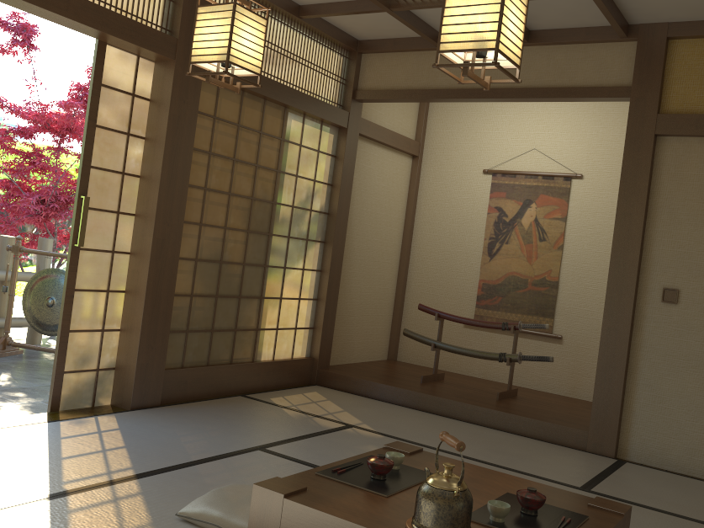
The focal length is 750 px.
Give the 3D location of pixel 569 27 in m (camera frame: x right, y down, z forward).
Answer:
(1.59, -1.73, 5.43)

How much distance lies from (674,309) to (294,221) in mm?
2910

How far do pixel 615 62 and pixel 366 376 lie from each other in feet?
10.4

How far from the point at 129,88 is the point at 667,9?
11.5 ft

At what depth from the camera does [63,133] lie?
811 centimetres

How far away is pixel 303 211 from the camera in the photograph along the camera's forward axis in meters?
6.17

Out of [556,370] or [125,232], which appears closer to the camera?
[125,232]

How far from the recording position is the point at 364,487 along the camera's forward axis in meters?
2.61

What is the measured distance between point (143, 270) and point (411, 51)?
297 cm

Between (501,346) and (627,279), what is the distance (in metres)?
2.11

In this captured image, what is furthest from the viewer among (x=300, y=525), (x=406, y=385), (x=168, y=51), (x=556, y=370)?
(x=556, y=370)

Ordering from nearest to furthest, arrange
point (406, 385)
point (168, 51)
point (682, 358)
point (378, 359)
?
point (168, 51), point (682, 358), point (406, 385), point (378, 359)

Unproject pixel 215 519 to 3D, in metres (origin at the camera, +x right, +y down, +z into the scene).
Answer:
(-0.53, 1.00, 2.94)

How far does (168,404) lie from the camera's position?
5020 millimetres

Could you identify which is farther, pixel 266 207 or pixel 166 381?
pixel 266 207

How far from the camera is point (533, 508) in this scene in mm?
2531

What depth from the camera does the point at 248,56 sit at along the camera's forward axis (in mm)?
3127

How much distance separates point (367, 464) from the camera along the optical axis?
114 inches

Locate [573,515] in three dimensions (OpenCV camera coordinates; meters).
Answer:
(0.76, 0.87, 2.60)

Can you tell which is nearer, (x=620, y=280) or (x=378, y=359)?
(x=620, y=280)

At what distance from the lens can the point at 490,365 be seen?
7121 millimetres

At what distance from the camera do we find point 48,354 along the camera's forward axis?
6827mm

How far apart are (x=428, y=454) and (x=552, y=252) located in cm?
405
